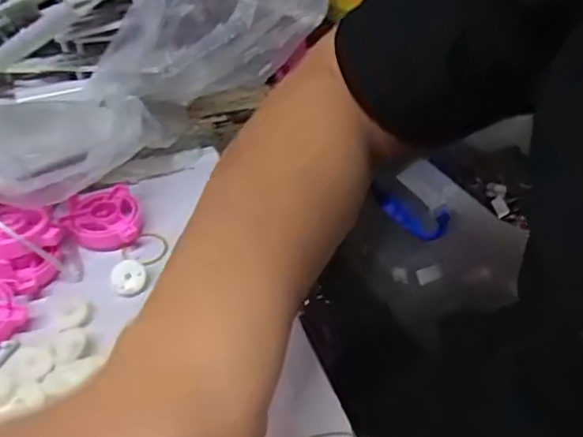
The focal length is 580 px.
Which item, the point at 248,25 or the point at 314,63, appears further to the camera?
the point at 248,25

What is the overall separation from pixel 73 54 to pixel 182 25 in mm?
93

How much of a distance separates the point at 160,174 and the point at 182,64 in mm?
89

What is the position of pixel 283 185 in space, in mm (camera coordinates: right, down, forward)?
(-4, -15, 259)

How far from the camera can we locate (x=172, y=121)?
1.612 ft

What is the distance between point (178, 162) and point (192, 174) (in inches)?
0.75

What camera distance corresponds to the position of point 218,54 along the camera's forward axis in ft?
1.42

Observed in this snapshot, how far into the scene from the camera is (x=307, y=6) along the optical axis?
472 millimetres

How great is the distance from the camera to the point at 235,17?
43.1 centimetres

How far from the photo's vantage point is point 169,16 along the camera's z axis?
0.42 metres

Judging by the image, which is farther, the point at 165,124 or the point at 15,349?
the point at 165,124

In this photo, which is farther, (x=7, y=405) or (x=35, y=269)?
(x=35, y=269)

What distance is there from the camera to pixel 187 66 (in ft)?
1.39

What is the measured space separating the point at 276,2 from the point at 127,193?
188 millimetres

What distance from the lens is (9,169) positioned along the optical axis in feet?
1.19

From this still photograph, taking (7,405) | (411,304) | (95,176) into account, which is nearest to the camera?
(7,405)

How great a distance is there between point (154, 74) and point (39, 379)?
0.22m

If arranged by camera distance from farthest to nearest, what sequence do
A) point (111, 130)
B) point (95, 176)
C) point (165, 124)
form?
point (165, 124)
point (111, 130)
point (95, 176)

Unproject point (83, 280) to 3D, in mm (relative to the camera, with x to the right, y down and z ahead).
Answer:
(-134, 40, 374)

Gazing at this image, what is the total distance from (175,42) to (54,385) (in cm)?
25.9

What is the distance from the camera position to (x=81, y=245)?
1.286ft

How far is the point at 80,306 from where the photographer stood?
1.173 feet

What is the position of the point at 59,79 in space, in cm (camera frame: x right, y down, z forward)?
(-17.6, -10.6, 44.1)
